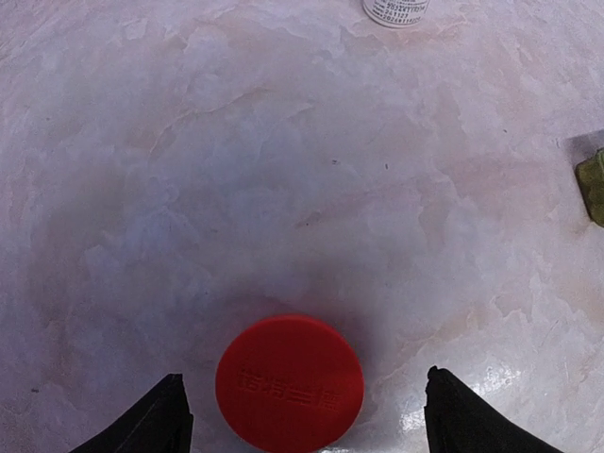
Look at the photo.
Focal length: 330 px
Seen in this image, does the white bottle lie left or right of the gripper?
Right.
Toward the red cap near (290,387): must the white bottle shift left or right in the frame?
Left.
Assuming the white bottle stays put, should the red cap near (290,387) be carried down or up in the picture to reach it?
Up.
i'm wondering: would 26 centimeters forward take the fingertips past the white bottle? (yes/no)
Yes.
